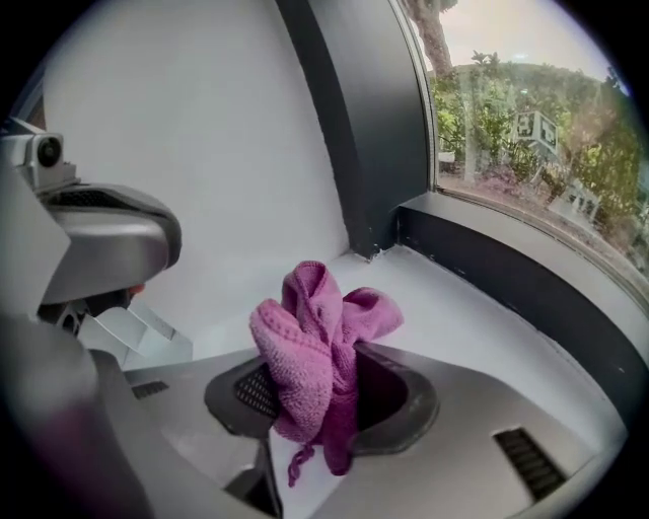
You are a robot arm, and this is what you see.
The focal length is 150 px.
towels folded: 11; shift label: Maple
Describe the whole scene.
A wide-angle view shows a bunched pinkish-purple cloth in front of a pale wall and a curved, dark-framed window. Grey and black mechanical parts, including a small camera-like lens, sit on the left and along the bottom. Greenery and some pale structures are visible outside.
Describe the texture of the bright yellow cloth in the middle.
The cloth is pinkish-purple rather than yellow, and it looks soft and fuzzy.
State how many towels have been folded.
11 towels
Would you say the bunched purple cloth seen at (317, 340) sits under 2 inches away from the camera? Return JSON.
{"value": false}
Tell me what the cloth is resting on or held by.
The cloth is bunched at a dark-rimmed opening in a grey part.
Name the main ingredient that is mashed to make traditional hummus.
Chickpeas
